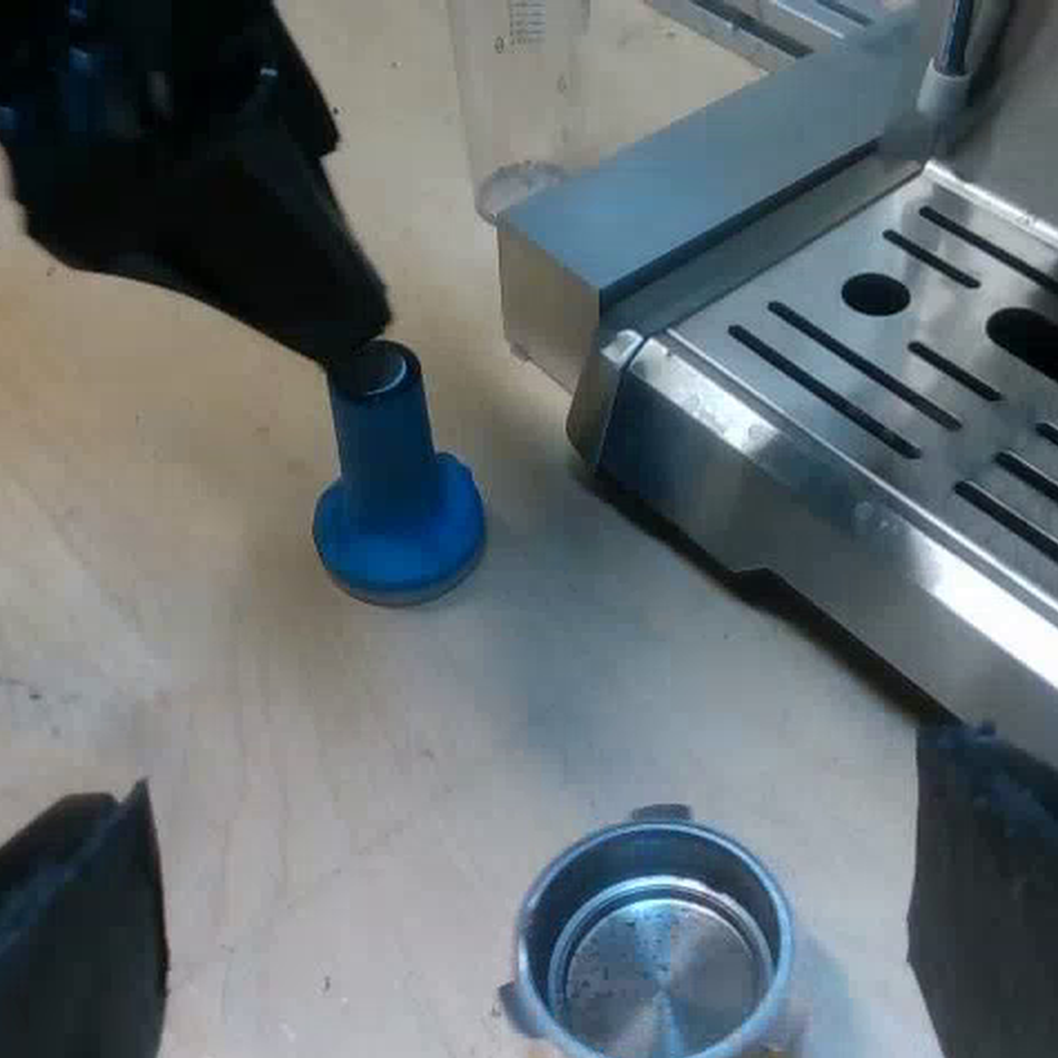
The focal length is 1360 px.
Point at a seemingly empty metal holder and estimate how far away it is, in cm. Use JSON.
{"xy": [655, 958], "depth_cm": 30.2}
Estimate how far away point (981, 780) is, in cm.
9.8
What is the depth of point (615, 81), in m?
0.569
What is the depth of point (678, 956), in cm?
30.2
